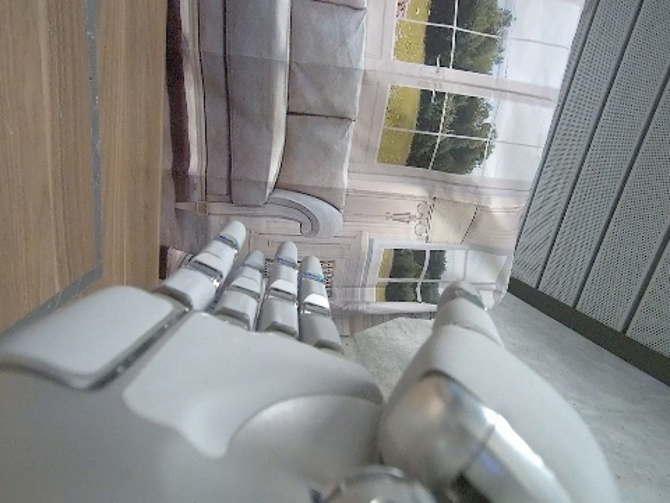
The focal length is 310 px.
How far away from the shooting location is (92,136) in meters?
0.400

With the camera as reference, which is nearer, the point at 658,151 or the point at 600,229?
the point at 658,151

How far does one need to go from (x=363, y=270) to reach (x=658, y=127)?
4.060 feet

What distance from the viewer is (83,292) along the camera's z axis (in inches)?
16.59

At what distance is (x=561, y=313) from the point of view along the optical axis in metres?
1.414

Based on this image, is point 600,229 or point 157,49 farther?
point 600,229

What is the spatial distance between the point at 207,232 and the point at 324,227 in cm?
26.8

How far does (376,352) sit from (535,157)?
0.610m

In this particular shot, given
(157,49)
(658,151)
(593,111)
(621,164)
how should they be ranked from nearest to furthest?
(157,49) → (658,151) → (621,164) → (593,111)

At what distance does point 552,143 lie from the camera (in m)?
1.485

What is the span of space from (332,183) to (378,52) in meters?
0.262

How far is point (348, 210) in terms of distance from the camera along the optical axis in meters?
0.755

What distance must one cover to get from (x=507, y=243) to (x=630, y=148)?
2.770 feet

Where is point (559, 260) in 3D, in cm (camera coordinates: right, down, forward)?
(104.1, 4.1, 143.7)

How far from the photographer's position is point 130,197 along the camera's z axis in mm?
525

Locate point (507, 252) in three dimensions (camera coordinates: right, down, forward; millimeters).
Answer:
(472, 3, 848)

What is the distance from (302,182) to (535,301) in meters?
1.424

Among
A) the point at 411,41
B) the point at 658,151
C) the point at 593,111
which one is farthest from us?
the point at 593,111

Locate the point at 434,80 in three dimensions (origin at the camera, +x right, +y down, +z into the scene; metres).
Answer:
(0.211, -0.334, 0.667)

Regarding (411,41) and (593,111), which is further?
(593,111)

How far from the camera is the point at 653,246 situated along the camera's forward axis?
3.610ft

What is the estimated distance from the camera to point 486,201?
77.7cm

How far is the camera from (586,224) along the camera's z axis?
4.343 ft
